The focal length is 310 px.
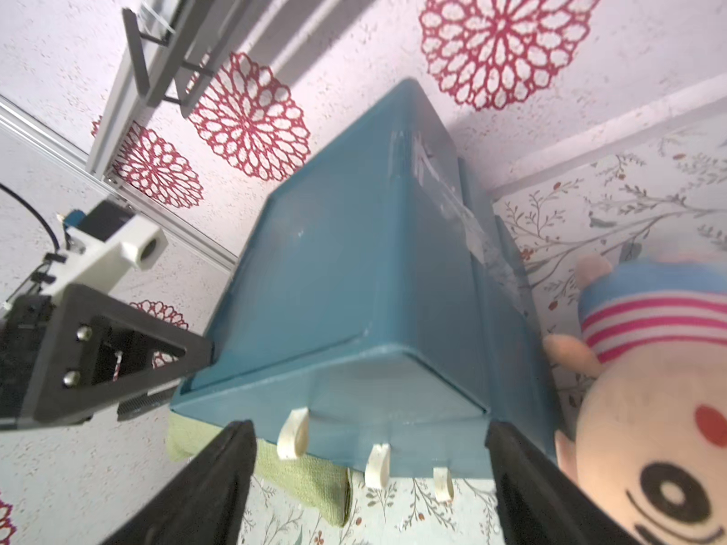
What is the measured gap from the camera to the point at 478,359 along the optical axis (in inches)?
5.52

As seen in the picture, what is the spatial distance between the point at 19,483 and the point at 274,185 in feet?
2.052

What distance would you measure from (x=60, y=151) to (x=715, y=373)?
93.6 centimetres

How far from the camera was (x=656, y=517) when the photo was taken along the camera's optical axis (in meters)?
0.137

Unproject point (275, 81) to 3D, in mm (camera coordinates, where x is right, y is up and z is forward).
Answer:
(-123, 251, 425)

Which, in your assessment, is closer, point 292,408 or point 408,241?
point 408,241

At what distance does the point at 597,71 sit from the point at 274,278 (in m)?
0.398

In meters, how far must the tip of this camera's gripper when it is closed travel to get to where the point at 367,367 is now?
0.024

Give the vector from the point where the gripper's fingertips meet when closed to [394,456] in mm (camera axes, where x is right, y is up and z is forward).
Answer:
(21, -80, 136)

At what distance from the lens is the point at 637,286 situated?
195 mm

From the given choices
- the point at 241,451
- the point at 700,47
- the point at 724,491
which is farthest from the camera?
the point at 700,47

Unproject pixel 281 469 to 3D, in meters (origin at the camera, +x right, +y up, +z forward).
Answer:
(-0.081, -0.182, 0.307)

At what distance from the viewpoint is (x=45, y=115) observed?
0.573m

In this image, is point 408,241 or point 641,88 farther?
point 641,88

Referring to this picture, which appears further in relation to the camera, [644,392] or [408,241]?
[644,392]

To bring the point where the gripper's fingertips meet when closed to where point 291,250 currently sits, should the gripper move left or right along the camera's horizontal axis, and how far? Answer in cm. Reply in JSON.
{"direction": "left", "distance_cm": 5.0}

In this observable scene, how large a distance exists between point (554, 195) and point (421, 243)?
31.2 cm

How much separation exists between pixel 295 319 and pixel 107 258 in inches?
6.57

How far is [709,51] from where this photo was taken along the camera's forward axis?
0.289 meters

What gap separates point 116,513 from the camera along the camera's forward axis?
23.33 inches

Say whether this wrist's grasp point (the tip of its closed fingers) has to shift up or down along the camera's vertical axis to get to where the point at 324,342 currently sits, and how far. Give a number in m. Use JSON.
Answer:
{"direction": "up", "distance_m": 0.022}

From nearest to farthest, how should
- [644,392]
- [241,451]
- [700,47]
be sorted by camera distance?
[241,451] < [644,392] < [700,47]

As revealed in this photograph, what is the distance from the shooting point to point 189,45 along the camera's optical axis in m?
0.276

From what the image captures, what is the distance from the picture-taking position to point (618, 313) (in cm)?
19.6

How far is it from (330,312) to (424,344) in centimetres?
4.6

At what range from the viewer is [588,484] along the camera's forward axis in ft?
0.542

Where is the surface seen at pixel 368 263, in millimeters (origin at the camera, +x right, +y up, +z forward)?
(2, 4, 132)
